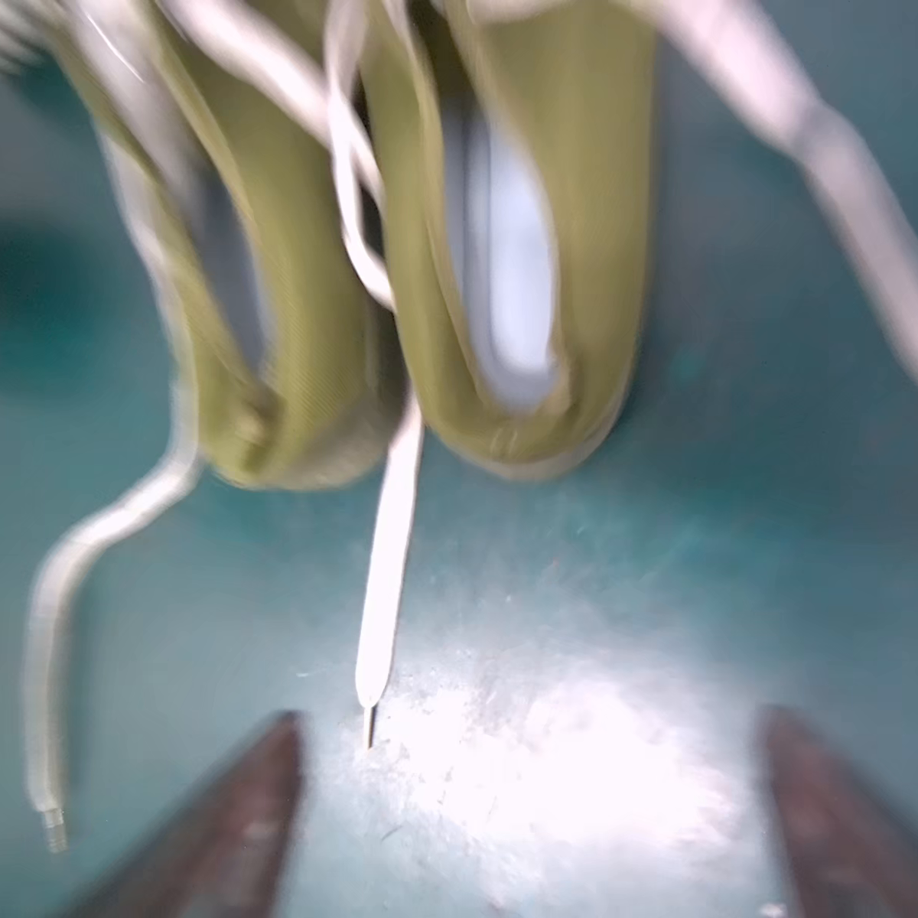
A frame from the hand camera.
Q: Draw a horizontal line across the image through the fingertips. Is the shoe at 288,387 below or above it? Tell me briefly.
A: In the image, the shoe at 288,387 is above the fingertips.
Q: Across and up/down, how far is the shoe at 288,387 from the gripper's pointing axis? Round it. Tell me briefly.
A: It's 8 cm left and 3 cm up.
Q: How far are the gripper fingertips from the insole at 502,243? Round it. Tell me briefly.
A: 15 cm from the fingertips.
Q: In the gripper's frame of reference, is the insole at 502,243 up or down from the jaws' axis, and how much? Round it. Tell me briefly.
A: You'd move 7 cm up.
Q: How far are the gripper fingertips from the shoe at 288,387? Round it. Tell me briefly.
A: 13 cm from the fingertips.
